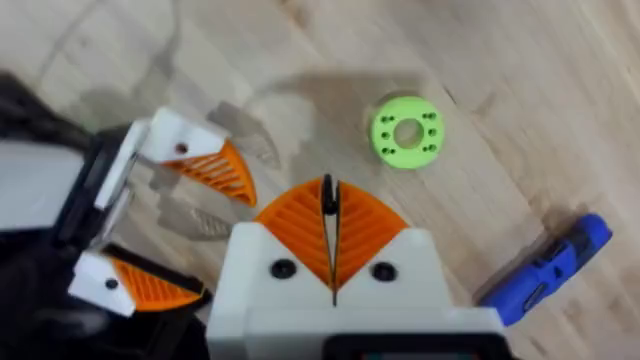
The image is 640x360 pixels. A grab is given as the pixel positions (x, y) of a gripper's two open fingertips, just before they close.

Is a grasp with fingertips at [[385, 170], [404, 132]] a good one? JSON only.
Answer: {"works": true}

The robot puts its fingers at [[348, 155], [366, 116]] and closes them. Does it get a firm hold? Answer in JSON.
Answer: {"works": false, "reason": "finger_hits_object"}

